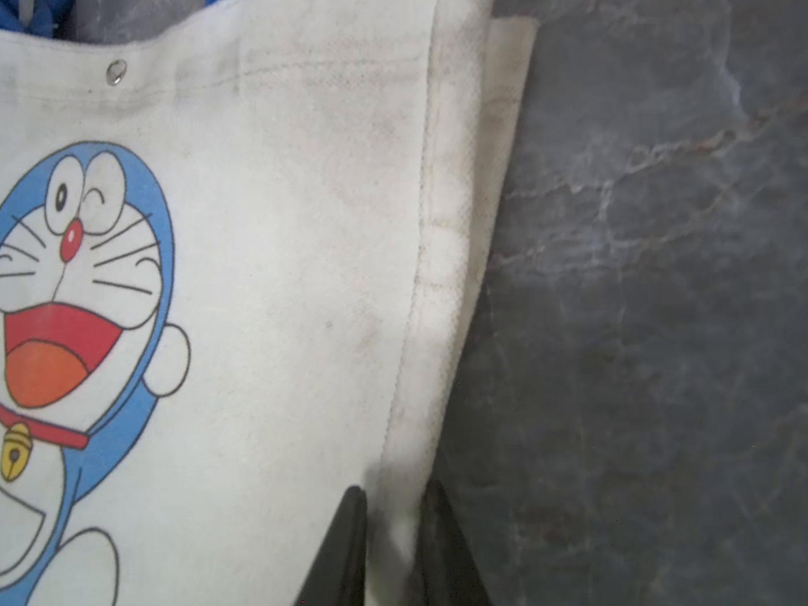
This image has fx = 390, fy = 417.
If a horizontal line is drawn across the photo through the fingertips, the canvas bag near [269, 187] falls above it.
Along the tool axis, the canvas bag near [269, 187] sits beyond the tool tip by 2in.
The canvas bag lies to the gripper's left.
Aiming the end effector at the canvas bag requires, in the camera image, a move up.
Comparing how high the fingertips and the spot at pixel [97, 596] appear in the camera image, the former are higher.
